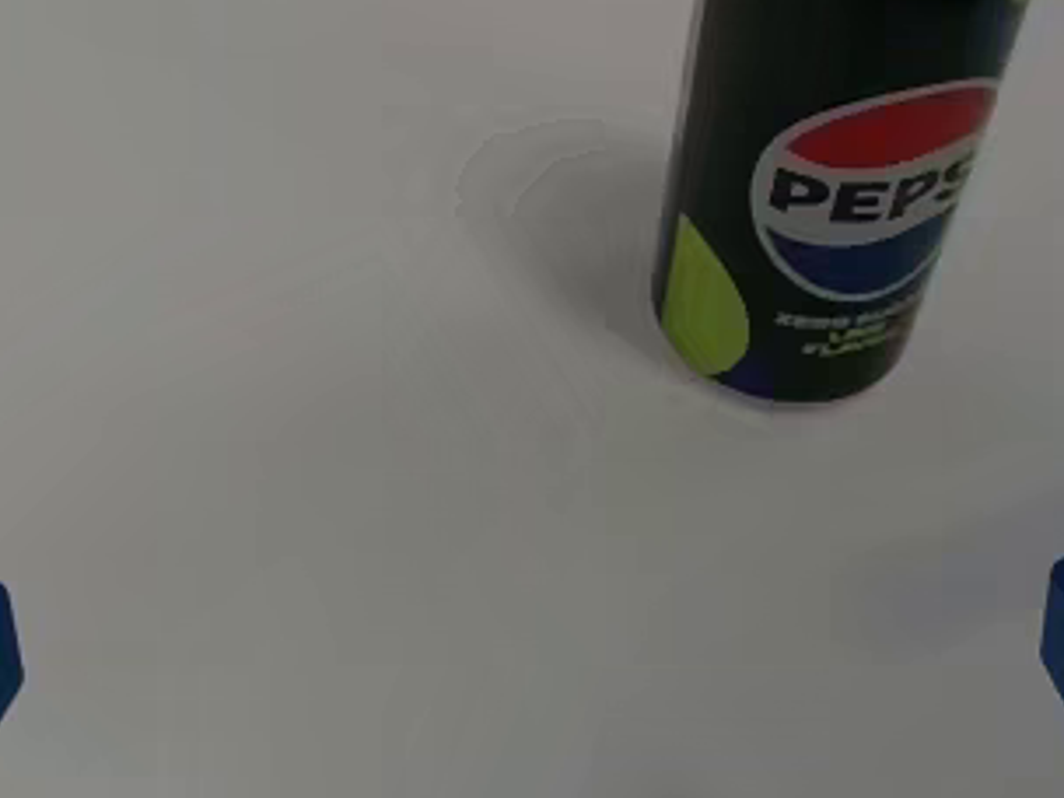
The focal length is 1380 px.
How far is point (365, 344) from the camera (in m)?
0.268
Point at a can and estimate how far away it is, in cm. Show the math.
Location: (862, 92)
Edges: (689, 62), (987, 122)
Span in the image = √((987 - 689)² + (122 - 62)²) = 304 px
Physical span ≈ 4.9 cm
Depth = focal length · physical span / span in the image = 1380 · 4.9 / 304 = 22.2 cm
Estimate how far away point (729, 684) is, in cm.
22.1
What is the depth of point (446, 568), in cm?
23.3
